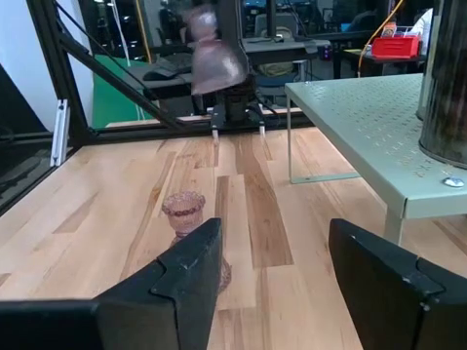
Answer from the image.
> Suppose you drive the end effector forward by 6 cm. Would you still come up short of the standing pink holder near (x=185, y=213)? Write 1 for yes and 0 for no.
1
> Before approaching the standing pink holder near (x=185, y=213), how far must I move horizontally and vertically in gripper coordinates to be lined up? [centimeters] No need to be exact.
left 7 / down 7
